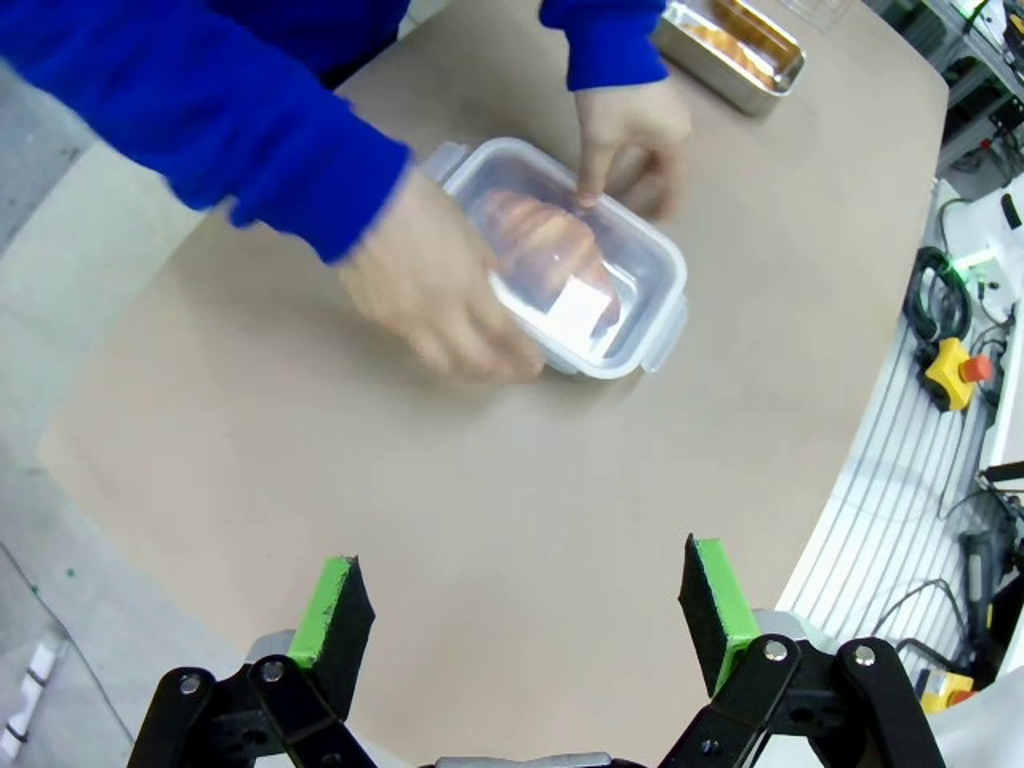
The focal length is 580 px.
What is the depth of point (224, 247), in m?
0.435
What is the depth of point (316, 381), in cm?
42.8
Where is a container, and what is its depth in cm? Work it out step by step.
Location: (592, 279)
Edge pixels: (487, 141), (660, 367)
Size in the image = √((660 − 487)² + (367 − 141)²) = 285 px
Actual size ≈ 22.8 cm
Depth = focal length × actual size / size in the image = 580 × 22.8 / 285 = 46.4 cm
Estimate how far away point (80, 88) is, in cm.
23.3
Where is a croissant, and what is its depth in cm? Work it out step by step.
Location: (546, 247)
Edge pixels: (480, 223), (614, 290)
Size in the image = √((614 − 480)² + (290 − 223)²) = 150 px
Actual size ≈ 12.0 cm
Depth = focal length × actual size / size in the image = 580 × 12.0 / 150 = 46.4 cm
